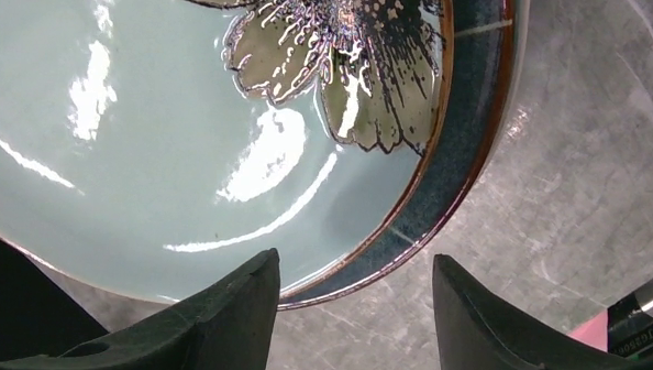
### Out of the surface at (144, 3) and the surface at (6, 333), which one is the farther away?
the surface at (6, 333)

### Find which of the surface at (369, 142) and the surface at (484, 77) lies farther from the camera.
the surface at (369, 142)

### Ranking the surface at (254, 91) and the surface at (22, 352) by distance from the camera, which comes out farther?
the surface at (22, 352)

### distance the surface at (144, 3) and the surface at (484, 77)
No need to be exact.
110mm

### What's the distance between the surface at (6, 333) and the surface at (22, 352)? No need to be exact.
12mm

